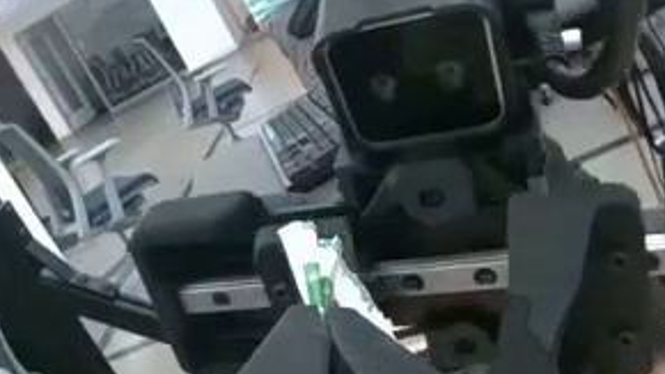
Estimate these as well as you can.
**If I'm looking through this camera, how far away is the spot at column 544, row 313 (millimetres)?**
172 millimetres

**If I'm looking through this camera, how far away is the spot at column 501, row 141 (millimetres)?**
215 millimetres

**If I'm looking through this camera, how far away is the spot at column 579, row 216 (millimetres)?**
183 millimetres

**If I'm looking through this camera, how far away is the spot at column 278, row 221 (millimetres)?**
225 millimetres

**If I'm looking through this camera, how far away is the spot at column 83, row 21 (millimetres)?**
4563 millimetres

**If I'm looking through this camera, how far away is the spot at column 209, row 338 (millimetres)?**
242 millimetres

